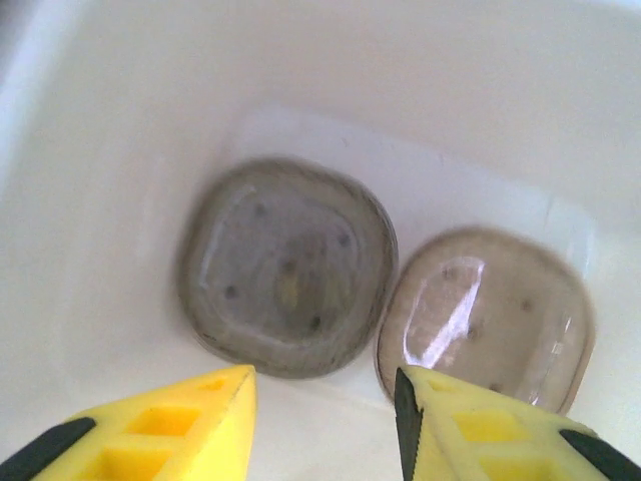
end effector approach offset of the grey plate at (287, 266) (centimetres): 18.2
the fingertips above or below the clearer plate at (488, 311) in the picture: below
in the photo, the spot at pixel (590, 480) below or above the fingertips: below
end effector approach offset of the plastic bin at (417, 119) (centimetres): 22.8
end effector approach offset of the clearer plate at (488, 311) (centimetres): 17.4
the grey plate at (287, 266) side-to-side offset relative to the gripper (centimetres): left: 2.4
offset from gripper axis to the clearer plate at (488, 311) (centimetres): right: 12.5, then down: 10.3
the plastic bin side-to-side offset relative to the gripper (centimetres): right: 6.9
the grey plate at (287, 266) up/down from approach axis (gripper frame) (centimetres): down: 7.0
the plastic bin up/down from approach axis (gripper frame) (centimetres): up: 2.7
